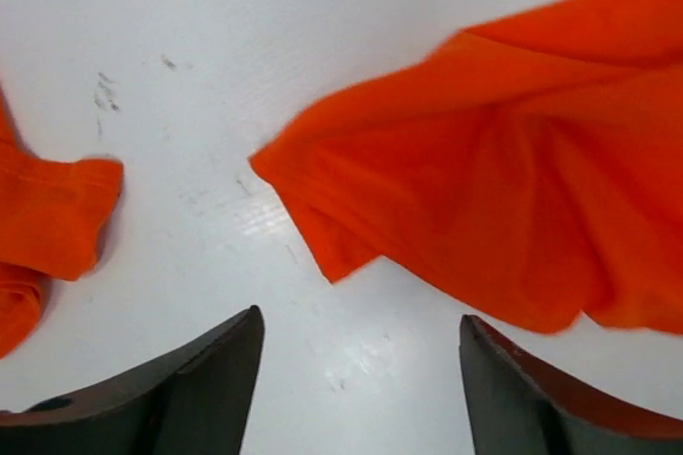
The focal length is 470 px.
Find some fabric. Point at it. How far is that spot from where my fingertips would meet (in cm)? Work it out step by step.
Where the fingertips would meet: at (360, 323), depth ≈ 14.9 cm
Fabric: at (561, 167), depth ≈ 29.2 cm
Ahead = object depth - fingertip depth = 29.2 - 14.9 = 14.3 cm
Right of the fingertips ≈ 12.0 cm
Down from the fingertips ≈ -8.0 cm
Straight-line distance = √(ahead² + right² + down²) = √(14.3² + 12.0² + (-8.0)²) = 20.3 cm
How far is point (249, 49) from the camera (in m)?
0.297
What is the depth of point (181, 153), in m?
0.312
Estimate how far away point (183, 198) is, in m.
0.319
